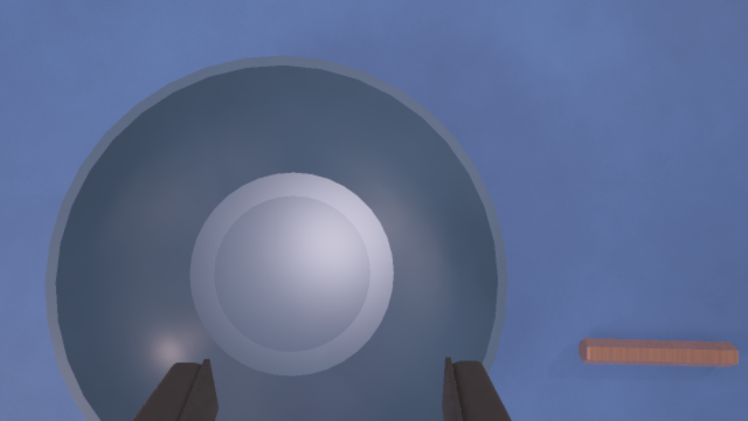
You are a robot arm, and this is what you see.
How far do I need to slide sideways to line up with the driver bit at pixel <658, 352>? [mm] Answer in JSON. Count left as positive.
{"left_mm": -113}
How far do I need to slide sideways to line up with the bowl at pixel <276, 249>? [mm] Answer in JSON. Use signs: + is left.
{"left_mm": 25}
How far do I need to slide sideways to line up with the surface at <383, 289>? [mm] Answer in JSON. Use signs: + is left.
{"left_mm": -14}
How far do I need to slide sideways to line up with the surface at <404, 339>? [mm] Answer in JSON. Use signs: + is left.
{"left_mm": -21}
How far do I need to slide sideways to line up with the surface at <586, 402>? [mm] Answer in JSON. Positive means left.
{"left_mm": -89}
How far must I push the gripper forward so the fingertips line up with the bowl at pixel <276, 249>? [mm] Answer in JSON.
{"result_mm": 77}
